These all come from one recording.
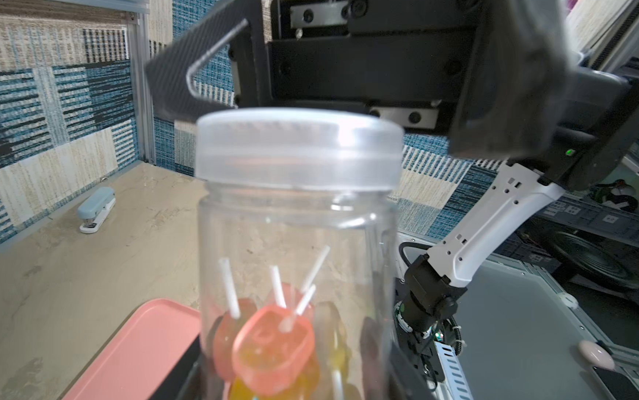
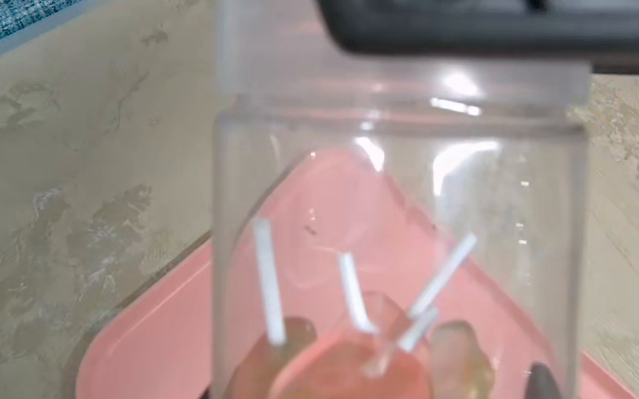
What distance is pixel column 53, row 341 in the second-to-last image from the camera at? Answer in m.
0.310

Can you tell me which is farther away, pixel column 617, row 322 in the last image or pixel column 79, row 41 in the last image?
pixel column 79, row 41 in the last image

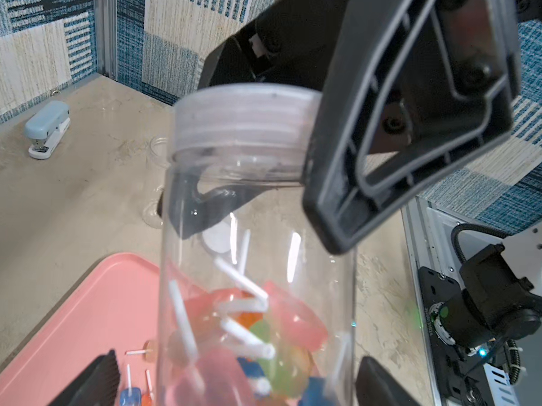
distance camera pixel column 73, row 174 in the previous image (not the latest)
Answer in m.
0.387

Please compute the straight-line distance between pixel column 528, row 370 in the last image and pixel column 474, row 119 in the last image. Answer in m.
0.548

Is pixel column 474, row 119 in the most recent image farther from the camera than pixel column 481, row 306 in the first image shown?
no

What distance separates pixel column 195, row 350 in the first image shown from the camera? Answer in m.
0.073

